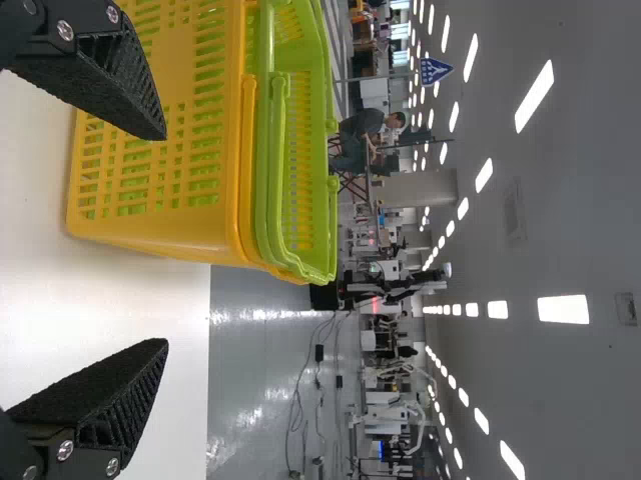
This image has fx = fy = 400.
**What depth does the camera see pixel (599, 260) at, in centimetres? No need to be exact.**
331 centimetres.

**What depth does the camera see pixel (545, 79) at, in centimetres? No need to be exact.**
407 centimetres.

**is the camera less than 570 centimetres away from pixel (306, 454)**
Yes.

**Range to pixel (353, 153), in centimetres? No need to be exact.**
479 centimetres.

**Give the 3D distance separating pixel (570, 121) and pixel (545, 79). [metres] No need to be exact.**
0.70 metres.

